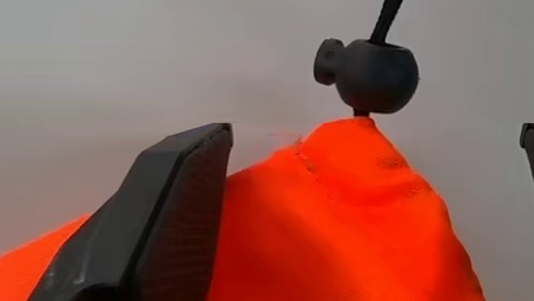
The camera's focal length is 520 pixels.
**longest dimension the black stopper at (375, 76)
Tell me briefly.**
Best guess, 2.1 centimeters.

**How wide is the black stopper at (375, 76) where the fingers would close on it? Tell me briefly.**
Around 1.4 centimeters across.

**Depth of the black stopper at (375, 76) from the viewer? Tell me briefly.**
The camera is 9.7 centimeters from the black stopper at (375, 76).

